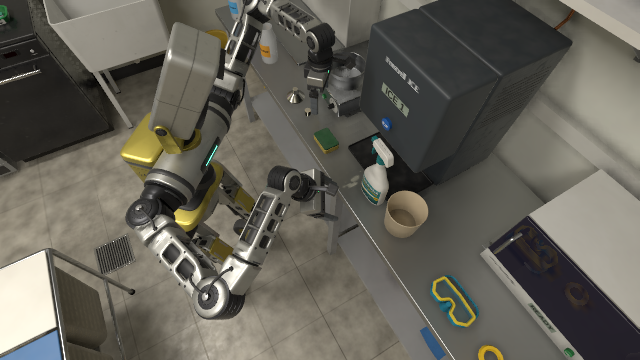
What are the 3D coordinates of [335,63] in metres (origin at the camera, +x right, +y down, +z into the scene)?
(0.066, -0.495, 1.433)

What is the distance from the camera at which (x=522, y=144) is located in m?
1.186

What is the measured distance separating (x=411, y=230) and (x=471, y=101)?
0.434m

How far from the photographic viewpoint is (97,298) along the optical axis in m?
1.548

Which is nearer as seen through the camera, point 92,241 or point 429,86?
point 429,86

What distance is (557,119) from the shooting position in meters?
1.003

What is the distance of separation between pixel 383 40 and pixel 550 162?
2.349ft

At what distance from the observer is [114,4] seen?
2.225 m

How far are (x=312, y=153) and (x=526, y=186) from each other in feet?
2.633

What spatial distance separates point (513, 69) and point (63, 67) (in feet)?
7.572

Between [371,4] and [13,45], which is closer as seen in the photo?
[371,4]

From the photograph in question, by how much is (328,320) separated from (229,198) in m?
0.908

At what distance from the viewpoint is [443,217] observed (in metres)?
1.171

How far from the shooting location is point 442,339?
0.970 m

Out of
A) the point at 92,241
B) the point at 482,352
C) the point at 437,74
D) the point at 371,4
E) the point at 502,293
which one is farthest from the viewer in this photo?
the point at 92,241

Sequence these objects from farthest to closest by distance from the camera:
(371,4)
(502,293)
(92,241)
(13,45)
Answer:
(92,241) > (13,45) > (371,4) > (502,293)

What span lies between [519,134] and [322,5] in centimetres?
108.7

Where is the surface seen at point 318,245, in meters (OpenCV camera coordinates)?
(-0.009, 0.396, 2.036)

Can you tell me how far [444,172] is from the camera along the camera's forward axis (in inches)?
45.67

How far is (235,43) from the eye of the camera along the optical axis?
3.375 feet

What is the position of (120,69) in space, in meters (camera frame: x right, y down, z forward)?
(-1.601, -0.887, 2.704)

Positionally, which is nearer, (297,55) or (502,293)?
(502,293)

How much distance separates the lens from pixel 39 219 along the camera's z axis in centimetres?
210.8
